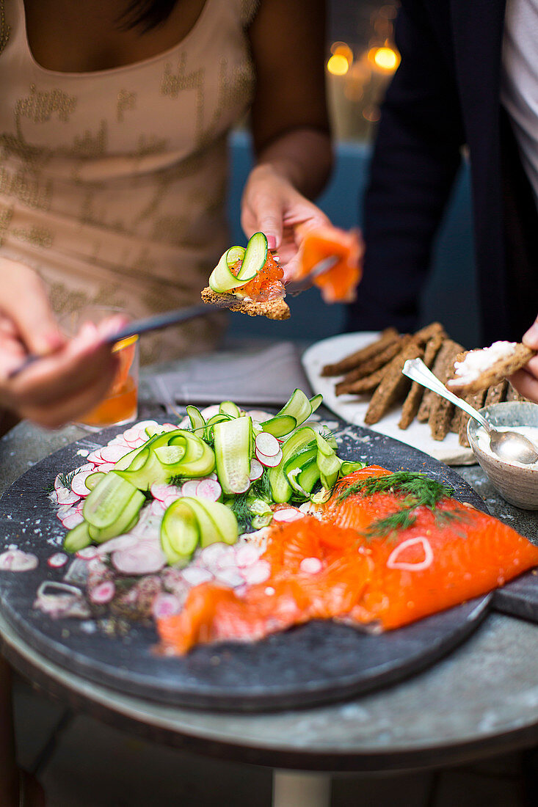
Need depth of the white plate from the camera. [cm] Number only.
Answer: 72.5
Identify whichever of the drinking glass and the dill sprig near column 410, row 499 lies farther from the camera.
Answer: drinking glass
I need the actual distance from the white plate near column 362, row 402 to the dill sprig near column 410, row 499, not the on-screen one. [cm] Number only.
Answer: 20.4
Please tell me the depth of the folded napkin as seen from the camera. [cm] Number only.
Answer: 76.1
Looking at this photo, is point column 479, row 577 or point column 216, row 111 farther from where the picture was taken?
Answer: point column 216, row 111
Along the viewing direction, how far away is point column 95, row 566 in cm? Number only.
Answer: 49.4
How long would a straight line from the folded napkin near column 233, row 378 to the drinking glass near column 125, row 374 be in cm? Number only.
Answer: 12.1
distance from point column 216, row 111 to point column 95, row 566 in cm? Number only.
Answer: 45.2
